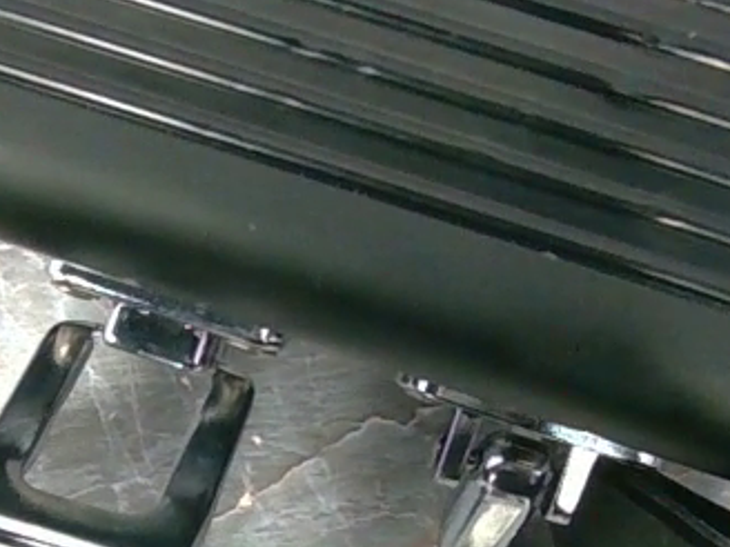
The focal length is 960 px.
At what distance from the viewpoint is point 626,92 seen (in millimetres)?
92

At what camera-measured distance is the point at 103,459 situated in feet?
0.51

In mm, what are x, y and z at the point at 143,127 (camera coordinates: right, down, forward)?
(-21, -14, 91)

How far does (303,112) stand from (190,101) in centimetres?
1.1

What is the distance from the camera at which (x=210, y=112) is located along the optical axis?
91mm

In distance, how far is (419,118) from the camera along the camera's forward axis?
9.1 centimetres

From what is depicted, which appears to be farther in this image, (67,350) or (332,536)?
(332,536)

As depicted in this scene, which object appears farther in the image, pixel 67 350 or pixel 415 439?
pixel 415 439

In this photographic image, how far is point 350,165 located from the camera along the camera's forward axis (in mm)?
91

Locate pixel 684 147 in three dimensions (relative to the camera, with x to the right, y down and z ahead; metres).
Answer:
(0.029, -0.011, 0.092)

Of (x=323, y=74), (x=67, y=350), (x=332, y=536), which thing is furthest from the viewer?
(x=332, y=536)

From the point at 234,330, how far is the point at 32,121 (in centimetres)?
3.0

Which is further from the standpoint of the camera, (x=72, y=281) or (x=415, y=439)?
(x=415, y=439)

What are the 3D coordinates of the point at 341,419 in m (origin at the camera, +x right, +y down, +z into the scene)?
(-0.004, 0.024, 0.155)

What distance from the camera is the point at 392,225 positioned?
91 millimetres

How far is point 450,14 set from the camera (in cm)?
9.2

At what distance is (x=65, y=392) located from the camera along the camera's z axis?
113 mm

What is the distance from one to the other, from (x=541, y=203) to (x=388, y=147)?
15mm

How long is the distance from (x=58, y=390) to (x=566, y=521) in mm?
70

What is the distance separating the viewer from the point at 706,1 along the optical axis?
0.303 ft

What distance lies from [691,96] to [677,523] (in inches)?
1.79

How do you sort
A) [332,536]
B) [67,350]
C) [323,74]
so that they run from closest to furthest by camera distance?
[323,74] → [67,350] → [332,536]
